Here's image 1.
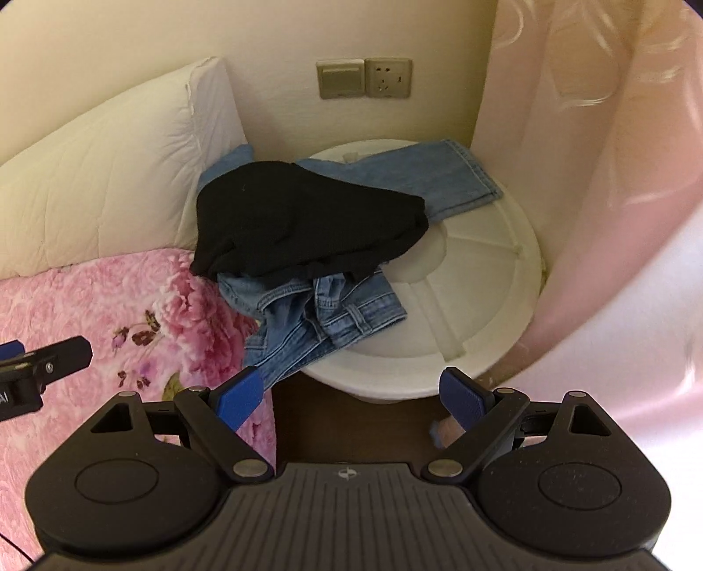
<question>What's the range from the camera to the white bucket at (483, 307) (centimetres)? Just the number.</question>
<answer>44</answer>
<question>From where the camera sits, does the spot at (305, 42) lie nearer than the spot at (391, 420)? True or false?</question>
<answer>True</answer>
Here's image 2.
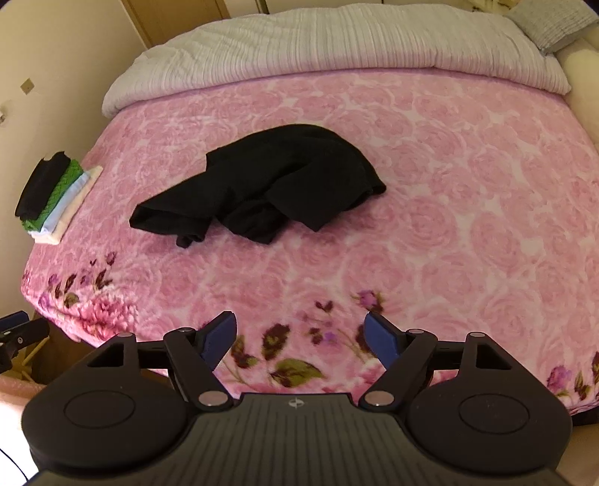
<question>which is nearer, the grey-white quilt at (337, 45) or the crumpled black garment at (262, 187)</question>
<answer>crumpled black garment</answer>
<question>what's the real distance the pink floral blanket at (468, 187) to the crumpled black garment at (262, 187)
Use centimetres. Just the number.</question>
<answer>43</answer>
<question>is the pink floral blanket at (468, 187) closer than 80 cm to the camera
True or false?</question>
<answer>True</answer>
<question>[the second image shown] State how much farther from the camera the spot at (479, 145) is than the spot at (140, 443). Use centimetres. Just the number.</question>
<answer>52</answer>
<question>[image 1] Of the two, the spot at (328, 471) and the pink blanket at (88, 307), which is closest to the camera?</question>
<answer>spot at (328, 471)</answer>
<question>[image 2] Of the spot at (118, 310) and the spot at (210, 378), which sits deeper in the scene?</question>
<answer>spot at (118, 310)</answer>
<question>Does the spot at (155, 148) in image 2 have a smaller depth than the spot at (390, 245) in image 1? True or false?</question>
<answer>False</answer>
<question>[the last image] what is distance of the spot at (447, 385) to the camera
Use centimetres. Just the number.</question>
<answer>6</answer>
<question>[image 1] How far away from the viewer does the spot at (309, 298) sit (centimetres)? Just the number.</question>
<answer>41</answer>
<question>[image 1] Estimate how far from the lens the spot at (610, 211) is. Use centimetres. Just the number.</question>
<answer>24</answer>
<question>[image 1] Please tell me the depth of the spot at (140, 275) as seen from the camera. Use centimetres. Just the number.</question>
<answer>52</answer>
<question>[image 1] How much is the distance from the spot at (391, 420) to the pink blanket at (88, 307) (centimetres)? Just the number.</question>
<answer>82</answer>
